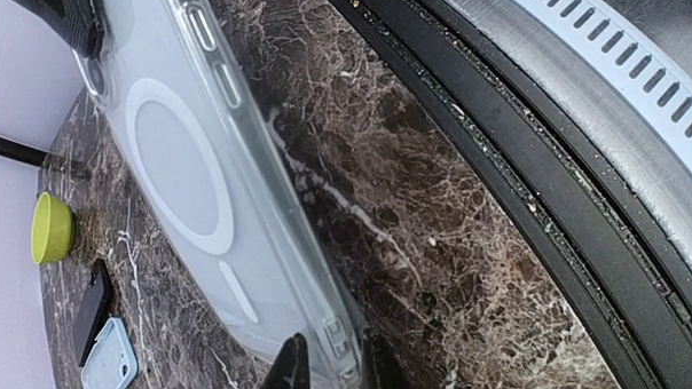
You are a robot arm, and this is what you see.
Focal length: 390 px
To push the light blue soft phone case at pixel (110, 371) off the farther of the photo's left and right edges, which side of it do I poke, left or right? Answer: Left.
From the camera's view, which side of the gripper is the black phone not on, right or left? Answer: Right.
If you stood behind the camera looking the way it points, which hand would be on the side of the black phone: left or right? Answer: Left.
